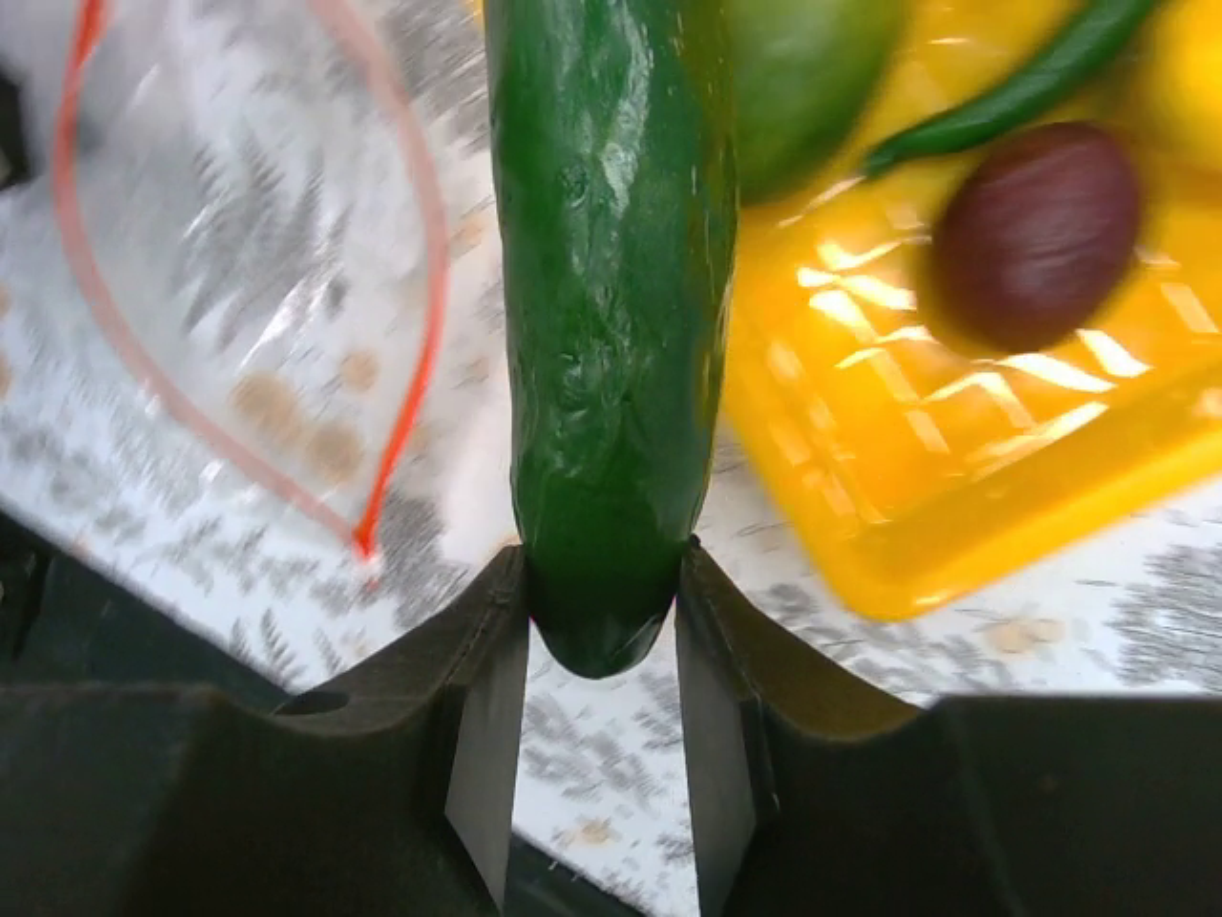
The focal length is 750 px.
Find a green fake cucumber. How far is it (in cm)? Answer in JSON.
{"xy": [608, 90], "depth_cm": 9.7}
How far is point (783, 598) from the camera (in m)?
0.28
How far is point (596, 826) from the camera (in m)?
0.32
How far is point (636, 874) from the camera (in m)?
0.31
